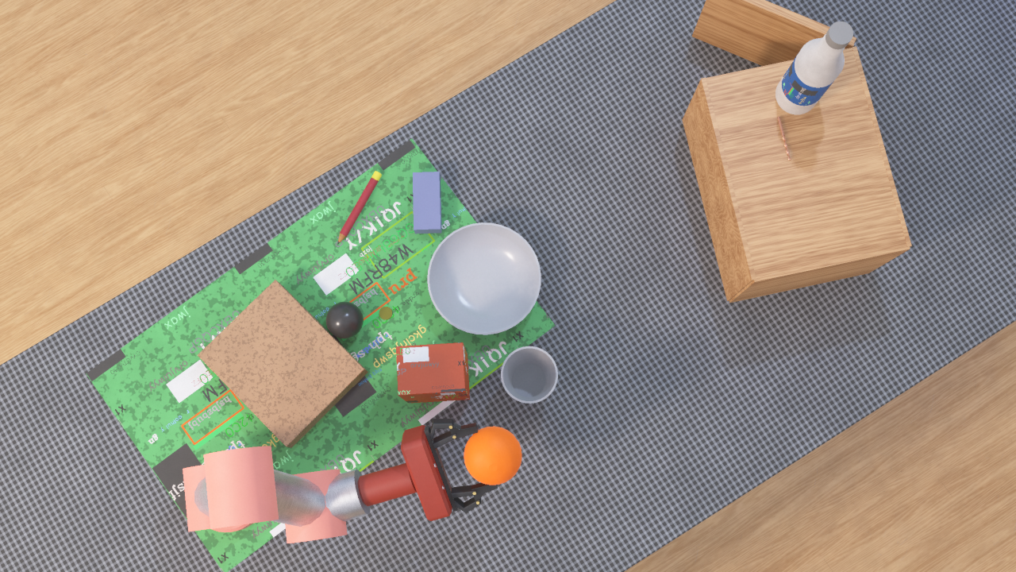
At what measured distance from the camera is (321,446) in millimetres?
1765

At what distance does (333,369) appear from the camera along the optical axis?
68.44 inches

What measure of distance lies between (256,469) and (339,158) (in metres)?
1.469

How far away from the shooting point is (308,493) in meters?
1.496

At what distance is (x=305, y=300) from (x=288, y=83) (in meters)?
1.120

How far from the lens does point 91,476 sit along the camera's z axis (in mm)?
1762

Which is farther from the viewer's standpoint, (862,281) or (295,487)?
(862,281)

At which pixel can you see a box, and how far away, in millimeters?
[432, 372], 1620 millimeters

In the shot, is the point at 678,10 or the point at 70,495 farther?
the point at 678,10

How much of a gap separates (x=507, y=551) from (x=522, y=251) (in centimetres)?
45.5

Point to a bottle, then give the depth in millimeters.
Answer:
[813, 70], 1502 millimeters

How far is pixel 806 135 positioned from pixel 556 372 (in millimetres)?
491

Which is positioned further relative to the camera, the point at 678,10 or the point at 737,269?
the point at 678,10

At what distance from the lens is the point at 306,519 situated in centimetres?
150.9

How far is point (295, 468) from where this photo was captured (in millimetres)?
1760

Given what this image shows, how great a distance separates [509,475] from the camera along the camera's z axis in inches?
59.98

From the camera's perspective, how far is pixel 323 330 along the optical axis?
68.84 inches

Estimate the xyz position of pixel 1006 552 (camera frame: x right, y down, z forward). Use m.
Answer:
(1.111, 0.594, 2.584)

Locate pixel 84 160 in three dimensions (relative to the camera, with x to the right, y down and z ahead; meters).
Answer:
(-1.005, -0.298, 2.749)
